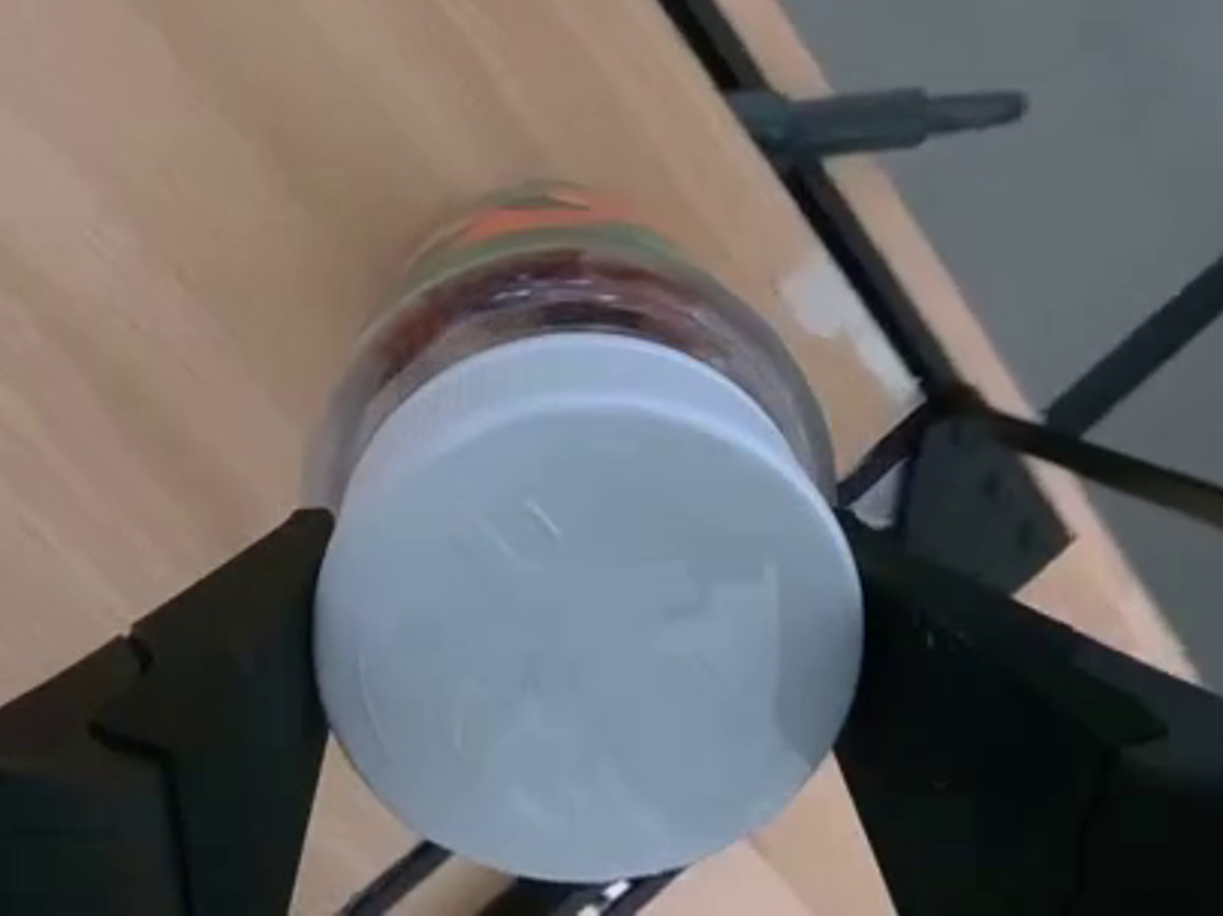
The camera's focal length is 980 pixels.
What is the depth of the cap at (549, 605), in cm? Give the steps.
Physical size ≈ 4.8 cm
Endpoints: (317, 605), (860, 605)
Size in the image = 860 − 317 = 543 px
Distance = focal length × physical size ÷ size in the image = 980 × 4.8 ÷ 543 = 8.7 cm
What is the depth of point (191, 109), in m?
0.19
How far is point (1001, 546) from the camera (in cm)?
28.2
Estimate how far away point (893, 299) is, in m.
0.26
